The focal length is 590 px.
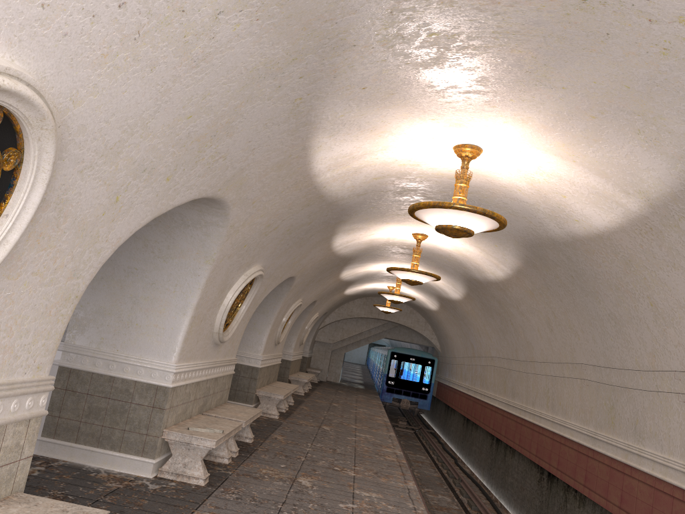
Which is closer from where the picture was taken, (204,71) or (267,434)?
(204,71)

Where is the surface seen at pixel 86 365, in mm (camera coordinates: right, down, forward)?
(-2850, 1211, 6607)

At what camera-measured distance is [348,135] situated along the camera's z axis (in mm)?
5564

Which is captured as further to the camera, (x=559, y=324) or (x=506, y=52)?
(x=559, y=324)

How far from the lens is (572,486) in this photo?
9.15m

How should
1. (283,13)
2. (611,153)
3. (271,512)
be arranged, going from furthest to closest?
(271,512), (611,153), (283,13)

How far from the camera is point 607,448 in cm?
816

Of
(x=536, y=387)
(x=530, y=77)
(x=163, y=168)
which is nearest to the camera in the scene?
(x=163, y=168)

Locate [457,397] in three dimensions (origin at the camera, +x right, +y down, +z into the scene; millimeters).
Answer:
(3911, 4772, 20106)

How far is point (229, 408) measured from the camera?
29.8 feet

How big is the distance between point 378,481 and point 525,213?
13.8ft

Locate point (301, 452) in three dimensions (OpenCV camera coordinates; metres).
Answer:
(-0.65, 3.08, 9.34)

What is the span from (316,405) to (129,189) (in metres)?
13.3

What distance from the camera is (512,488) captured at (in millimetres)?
12490

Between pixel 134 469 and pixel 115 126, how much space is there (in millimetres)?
4499

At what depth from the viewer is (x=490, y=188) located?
7282 millimetres

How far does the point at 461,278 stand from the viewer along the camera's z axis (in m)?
13.5

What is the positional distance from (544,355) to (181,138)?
29.3 ft

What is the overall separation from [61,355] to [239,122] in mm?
3950

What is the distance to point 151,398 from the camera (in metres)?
6.54

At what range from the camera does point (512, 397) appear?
1338 cm

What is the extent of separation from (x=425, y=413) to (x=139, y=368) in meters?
23.6

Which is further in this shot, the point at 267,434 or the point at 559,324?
the point at 267,434
